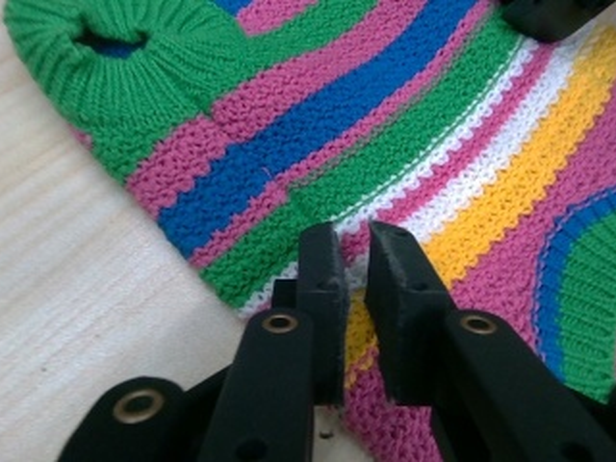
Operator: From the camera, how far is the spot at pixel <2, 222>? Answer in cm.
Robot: about 11.5 centimetres
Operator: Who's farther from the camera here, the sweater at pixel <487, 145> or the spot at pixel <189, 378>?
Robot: the sweater at pixel <487, 145>
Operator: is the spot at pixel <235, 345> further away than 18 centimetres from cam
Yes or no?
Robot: no
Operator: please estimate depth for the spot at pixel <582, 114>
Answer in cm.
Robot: about 13.3 centimetres
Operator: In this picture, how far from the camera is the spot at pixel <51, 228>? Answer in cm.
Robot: about 11.6 centimetres
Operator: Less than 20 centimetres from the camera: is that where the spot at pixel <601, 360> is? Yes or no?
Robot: yes
